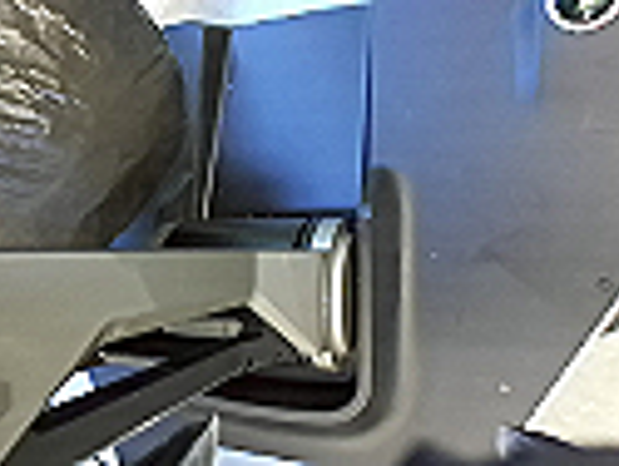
Input: Find the depth of the point at (x=378, y=413). I need it in centimeters. No need to be exact. Digits only.
Output: 37
Input: From the point at (x=27, y=294), how far is the point at (x=403, y=433) (centimeters)? No need to be exact. Digits only.
Output: 31
Input: Where along the depth axis is the point at (x=27, y=294), counting from the camera (centimeters)? No need to be exact. Digits only.
Output: 14
Input: What's the 3D distance the point at (x=438, y=76) to the point at (x=378, y=413) (centimeters)? No need to be exact. Digits only.
Output: 29
Input: Work out how far the point at (x=438, y=76) is from the camera's viewpoint. I need it in centimeters. No need to be exact. Digits only.
Output: 40
Input: Can you tell if the point at (x=542, y=96) is closer to the camera than the point at (x=155, y=404)?
Output: no
Input: As seen in the photo, which lies farther from the camera: the point at (x=111, y=423) or the point at (x=403, y=433)?
Output: point at (x=403, y=433)
